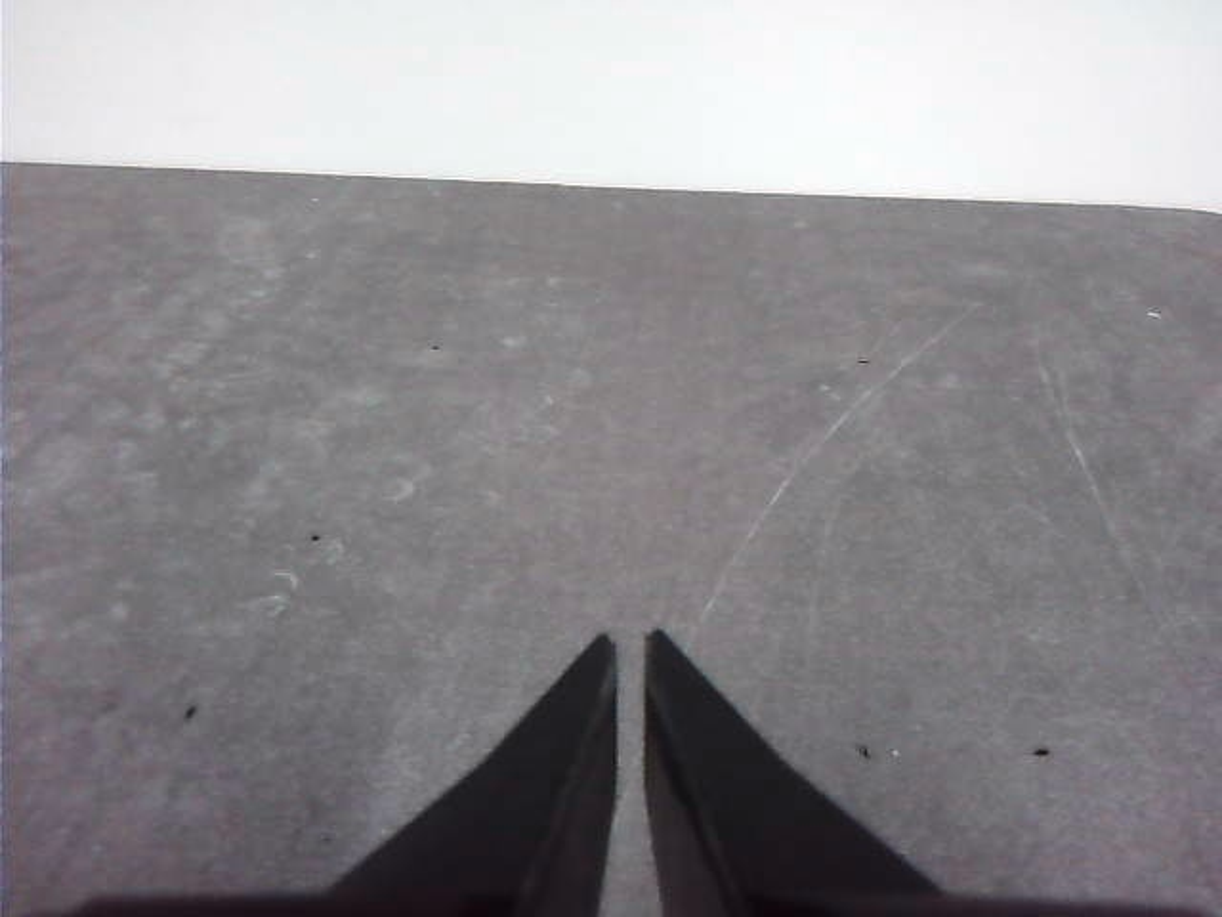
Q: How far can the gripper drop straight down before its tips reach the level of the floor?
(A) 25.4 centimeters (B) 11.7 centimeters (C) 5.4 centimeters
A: (B) 11.7 centimeters
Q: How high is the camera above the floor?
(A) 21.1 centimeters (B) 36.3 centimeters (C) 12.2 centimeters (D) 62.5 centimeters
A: (A) 21.1 centimeters
